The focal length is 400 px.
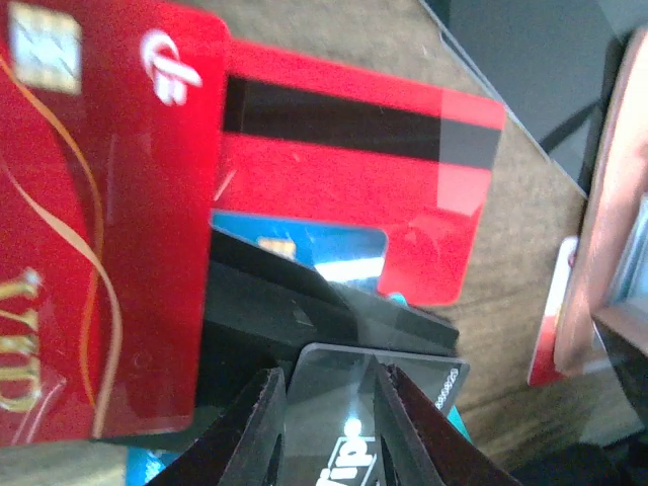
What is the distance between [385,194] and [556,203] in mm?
57

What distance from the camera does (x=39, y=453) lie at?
0.083 metres

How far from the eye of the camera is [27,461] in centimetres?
8.2

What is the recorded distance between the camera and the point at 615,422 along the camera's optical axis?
0.551ft

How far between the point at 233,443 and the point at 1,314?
0.049 metres

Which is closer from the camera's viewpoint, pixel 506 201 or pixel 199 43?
pixel 199 43

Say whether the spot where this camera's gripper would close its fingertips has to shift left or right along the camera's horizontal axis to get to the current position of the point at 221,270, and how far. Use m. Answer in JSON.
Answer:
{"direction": "left", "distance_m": 0.023}

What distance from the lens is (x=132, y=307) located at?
0.257ft

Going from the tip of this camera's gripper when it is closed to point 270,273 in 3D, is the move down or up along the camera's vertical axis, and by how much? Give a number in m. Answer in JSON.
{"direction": "up", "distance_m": 0.029}

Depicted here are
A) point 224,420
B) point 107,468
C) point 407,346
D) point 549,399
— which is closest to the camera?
point 224,420

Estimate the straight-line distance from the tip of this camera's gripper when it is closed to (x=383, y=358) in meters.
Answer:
0.019

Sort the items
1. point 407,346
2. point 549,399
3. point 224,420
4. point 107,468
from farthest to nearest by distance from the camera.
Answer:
point 549,399 > point 407,346 > point 107,468 > point 224,420

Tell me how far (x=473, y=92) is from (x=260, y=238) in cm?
6.0

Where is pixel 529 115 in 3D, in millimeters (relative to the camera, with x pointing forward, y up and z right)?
(101, 34, 52)

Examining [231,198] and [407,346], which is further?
[407,346]

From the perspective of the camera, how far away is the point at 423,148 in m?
0.093

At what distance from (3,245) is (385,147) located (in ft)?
0.247

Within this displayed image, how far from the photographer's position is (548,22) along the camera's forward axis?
3.71 inches

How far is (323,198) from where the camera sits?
8.8 centimetres

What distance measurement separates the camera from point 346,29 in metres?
0.078

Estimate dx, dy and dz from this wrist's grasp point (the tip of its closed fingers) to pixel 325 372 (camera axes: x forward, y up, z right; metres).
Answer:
(0.005, 0.003, -0.001)

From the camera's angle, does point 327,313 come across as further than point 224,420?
Yes

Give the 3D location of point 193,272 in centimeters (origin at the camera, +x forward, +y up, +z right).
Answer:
(8.1, -0.5, -2.7)

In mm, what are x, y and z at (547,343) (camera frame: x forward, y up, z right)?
(134, -33, 74)

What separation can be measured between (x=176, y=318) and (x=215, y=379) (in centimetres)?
1.8

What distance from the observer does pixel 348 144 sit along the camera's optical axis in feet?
0.281
